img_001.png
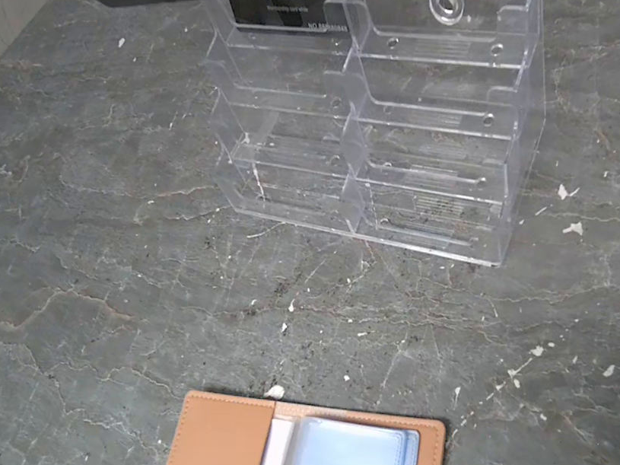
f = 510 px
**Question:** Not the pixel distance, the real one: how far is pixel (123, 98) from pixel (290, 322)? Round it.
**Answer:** around 28 cm

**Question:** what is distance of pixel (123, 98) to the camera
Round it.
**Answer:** around 51 cm

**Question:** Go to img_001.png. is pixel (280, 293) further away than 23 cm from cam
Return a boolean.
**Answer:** true

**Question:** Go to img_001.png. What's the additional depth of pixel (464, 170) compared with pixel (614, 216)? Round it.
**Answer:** around 6 cm

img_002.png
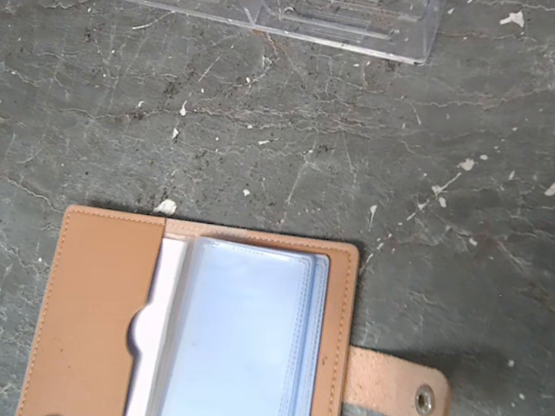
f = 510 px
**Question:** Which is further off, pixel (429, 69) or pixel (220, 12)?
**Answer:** pixel (220, 12)

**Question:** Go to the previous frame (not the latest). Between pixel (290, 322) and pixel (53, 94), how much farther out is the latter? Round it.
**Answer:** around 23 cm

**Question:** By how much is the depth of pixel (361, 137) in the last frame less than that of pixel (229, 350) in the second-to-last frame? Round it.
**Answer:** 9 cm

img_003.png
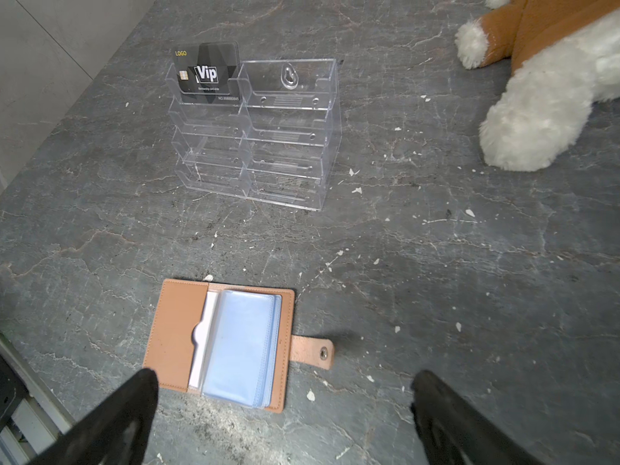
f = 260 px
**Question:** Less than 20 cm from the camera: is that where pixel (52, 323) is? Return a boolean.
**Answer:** false

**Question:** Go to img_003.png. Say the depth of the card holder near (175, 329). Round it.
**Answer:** around 27 cm

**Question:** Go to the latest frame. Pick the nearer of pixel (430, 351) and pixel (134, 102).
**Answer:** pixel (430, 351)

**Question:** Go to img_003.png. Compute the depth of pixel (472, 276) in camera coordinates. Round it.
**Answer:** around 25 cm

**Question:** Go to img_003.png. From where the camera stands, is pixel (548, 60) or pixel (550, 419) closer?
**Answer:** pixel (550, 419)

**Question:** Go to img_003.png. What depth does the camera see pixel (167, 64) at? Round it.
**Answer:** around 47 cm

